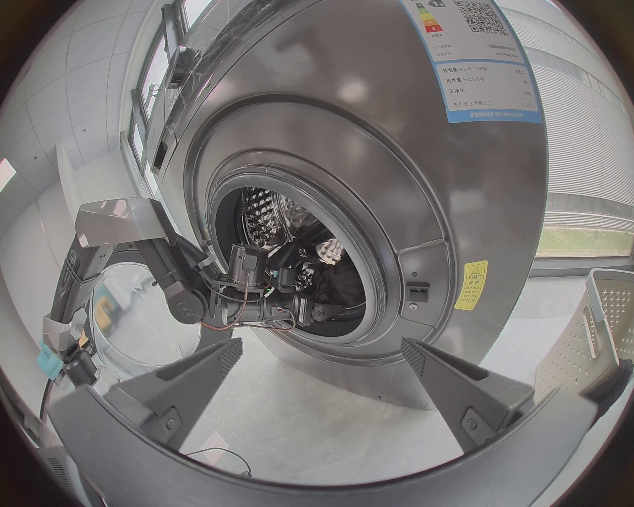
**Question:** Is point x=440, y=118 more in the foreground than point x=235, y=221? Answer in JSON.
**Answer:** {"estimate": true}

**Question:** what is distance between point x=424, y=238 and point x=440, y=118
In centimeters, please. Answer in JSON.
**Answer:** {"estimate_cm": 8}

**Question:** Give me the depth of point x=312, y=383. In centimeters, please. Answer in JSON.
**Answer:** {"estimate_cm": 49}

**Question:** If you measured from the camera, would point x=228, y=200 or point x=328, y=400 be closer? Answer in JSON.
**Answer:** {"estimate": "point x=228, y=200"}

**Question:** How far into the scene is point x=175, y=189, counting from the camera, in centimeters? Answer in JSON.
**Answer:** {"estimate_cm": 27}

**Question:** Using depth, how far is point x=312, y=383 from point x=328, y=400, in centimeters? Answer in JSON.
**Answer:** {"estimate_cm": 8}

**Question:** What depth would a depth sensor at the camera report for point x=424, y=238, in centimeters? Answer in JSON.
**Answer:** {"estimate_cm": 12}

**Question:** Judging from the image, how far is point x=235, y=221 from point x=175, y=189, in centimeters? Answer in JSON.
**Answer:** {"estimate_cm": 15}

